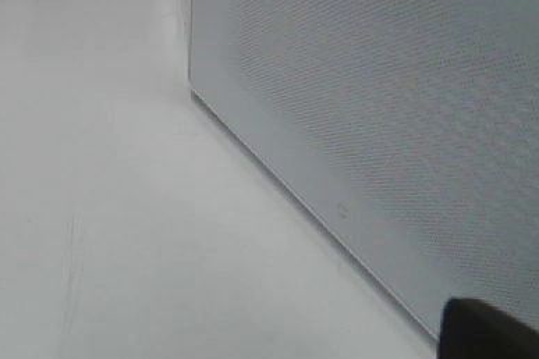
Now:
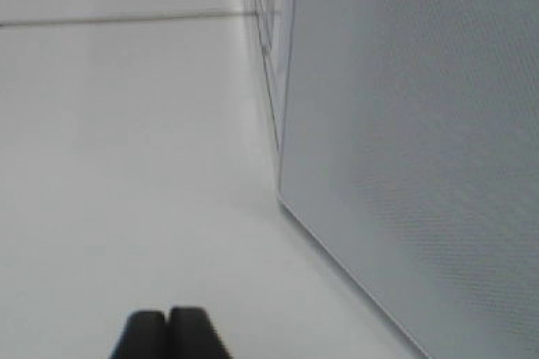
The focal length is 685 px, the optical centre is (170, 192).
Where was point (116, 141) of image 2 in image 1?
[59, 47]
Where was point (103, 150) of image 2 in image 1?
[48, 54]
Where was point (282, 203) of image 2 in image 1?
[192, 92]
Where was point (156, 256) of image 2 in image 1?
[91, 131]
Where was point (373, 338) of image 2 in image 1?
[253, 183]
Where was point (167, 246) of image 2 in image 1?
[100, 124]
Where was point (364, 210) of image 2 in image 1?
[246, 85]
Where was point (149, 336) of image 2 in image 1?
on the gripper
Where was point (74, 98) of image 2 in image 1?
[23, 13]
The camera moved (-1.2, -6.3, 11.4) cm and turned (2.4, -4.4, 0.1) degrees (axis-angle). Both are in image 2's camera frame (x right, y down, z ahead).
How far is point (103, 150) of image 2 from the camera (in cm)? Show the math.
In image 1: (48, 54)
Lens distortion: small
With the camera's turn undone = (48, 54) rotated by (-2.4, 4.4, -0.1) degrees = (102, 85)
Disparity in y = 85 - 150 = -65 px
Pixels from centre = 85 - 192 = -107 px
Depth = (focal length * move down - pixels from centre * move ahead) / disparity = (685 * (-6.3) - (-107) * 11.4) / (-65) = (-4315.5 - (-1219.8)) / (-65) = -3095.7 / (-65) = 47.6 cm
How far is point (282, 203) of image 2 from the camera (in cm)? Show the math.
In image 1: (192, 92)
Lens distortion: small
With the camera's turn undone = (192, 92) rotated by (-2.4, 4.4, -0.1) degrees = (244, 121)
Disparity in y = 121 - 203 = -82 px
Pixels from centre = 121 - 192 = -71 px
Depth = (focal length * move down - pixels from centre * move ahead) / disparity = (685 * (-6.3) - (-71) * 11.4) / (-82) = (-4315.5 - (-809.4)) / (-82) = -3506.1 / (-82) = 42.8 cm
